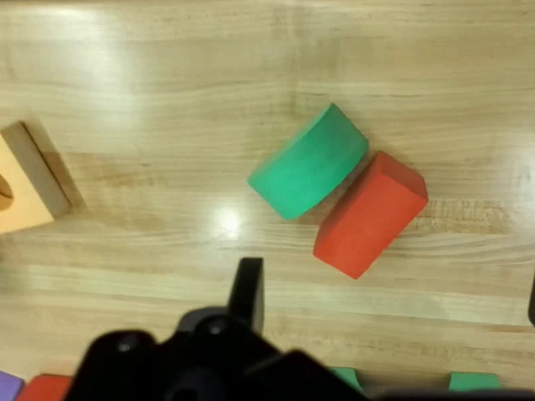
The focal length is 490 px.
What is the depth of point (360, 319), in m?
0.40
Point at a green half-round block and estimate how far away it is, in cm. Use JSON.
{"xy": [309, 163], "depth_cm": 29.8}
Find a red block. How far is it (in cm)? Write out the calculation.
Pixel: (369, 218)
Edge pixels: (333, 266), (409, 167)
Apparent size = √((409 − 333)² + (266 − 167)²) = 125 px
True size ≈ 8.2 cm
Distance = focal length × true size / apparent size = 490 × 8.2 / 125 = 32.1 cm
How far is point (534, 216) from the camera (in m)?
0.34
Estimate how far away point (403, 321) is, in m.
0.40
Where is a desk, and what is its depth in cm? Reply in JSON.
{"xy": [161, 67], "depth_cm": 32.2}
